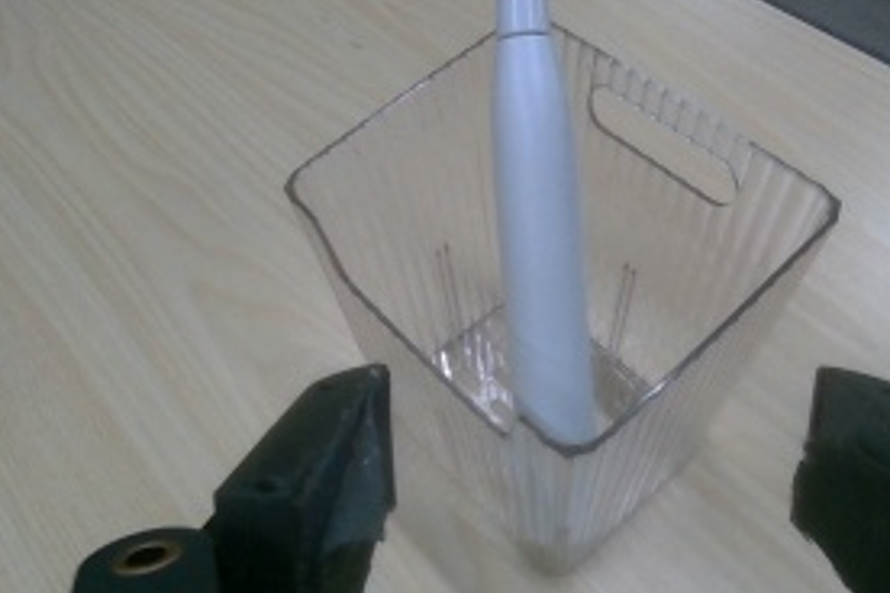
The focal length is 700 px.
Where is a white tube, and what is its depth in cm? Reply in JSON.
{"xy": [533, 130], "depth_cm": 18.0}
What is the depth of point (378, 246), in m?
0.216
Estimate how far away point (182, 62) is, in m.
0.370
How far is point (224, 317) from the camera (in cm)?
28.1
